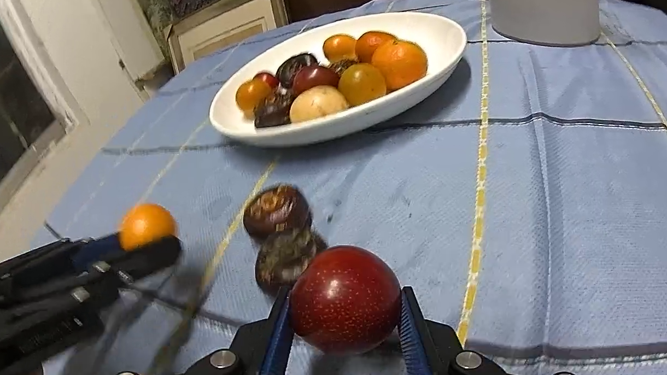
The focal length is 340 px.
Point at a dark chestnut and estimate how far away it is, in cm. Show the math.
Pixel: (279, 207)
Edge pixels: (243, 217), (306, 201)
Apparent size = √((306 - 243)² + (217 - 201)²) = 65 px
Real size ≈ 4.0 cm
Distance = focal length · real size / apparent size = 340 · 4.0 / 65 = 20.9 cm
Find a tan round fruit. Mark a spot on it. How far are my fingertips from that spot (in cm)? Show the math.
Where the fingertips would meet: pixel (350, 304), depth ≈ 12.9 cm
Tan round fruit: pixel (319, 101), depth ≈ 22.6 cm
Ahead = object depth - fingertip depth = 22.6 - 12.9 = 9.7 cm
Right of the fingertips ≈ -2.1 cm
Down from the fingertips ≈ -11.3 cm
Distance = √(ahead² + right² + down²) = √(9.7² + (-2.1)² + (-11.3)²) = 15.0 cm
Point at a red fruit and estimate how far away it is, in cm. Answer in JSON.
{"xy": [346, 296], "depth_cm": 10.6}
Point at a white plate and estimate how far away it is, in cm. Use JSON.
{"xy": [440, 37], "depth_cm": 29.1}
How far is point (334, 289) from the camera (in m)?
0.11
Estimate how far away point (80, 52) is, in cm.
93.6
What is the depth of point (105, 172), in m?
0.40
